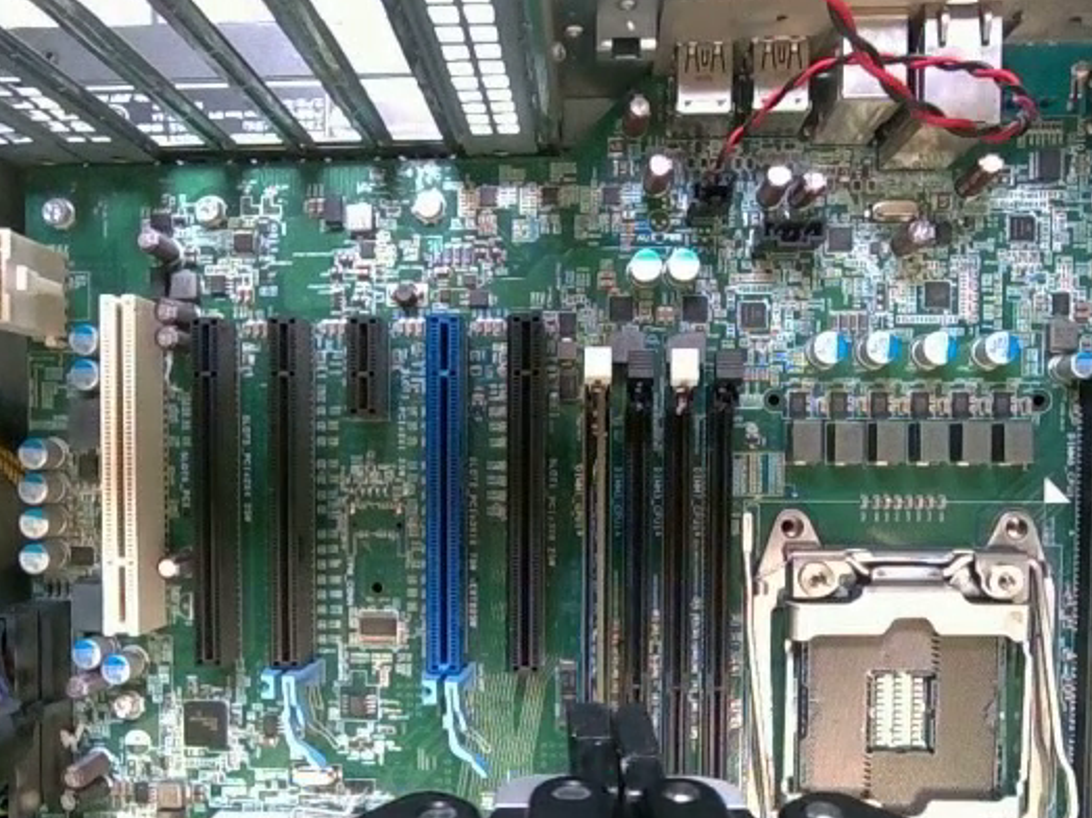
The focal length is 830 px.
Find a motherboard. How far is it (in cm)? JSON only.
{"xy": [456, 449], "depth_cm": 20.7}
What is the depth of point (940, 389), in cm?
20.6
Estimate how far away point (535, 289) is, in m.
0.212
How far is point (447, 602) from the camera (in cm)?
20.8
